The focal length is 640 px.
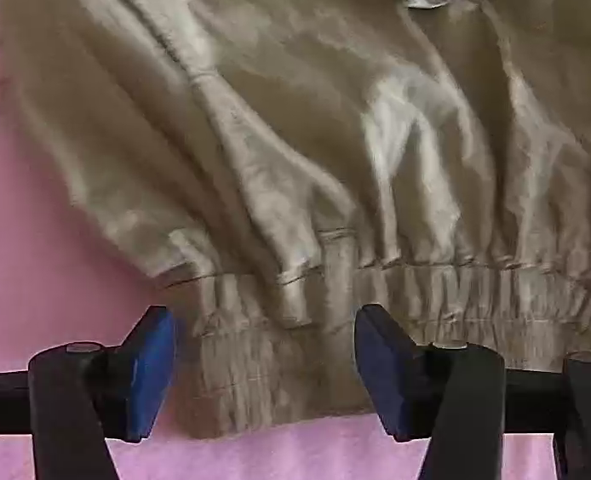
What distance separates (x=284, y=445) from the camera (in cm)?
18.2

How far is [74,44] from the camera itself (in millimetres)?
165

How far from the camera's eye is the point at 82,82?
0.165 meters

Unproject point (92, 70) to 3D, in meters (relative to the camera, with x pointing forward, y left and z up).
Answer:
(0.165, 0.057, 0.047)

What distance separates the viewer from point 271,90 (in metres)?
0.185

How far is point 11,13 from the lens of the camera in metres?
0.166

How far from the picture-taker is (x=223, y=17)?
0.629ft

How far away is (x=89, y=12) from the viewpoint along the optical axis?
165mm

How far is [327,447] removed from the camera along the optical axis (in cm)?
18.8

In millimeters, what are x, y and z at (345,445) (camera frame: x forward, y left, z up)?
(190, -16, -65)

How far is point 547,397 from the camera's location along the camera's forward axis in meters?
0.087
